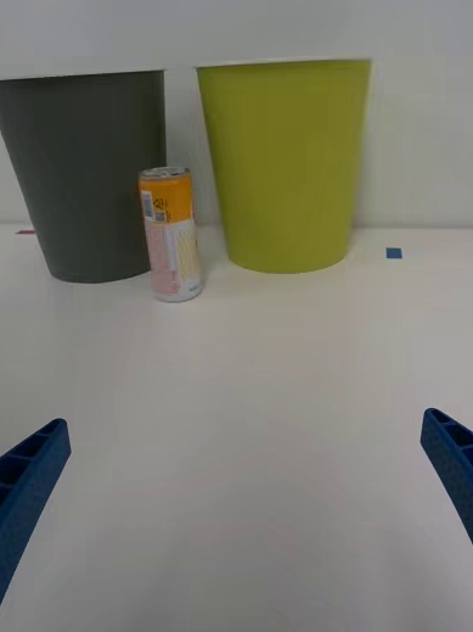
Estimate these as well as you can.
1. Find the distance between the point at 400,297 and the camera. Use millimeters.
486 millimeters
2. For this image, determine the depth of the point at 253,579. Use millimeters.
238 millimeters
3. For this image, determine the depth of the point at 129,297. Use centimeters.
52.7 centimeters
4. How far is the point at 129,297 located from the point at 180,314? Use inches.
3.0 inches
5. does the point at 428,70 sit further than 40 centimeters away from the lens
yes
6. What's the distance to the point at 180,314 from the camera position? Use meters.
0.485 meters
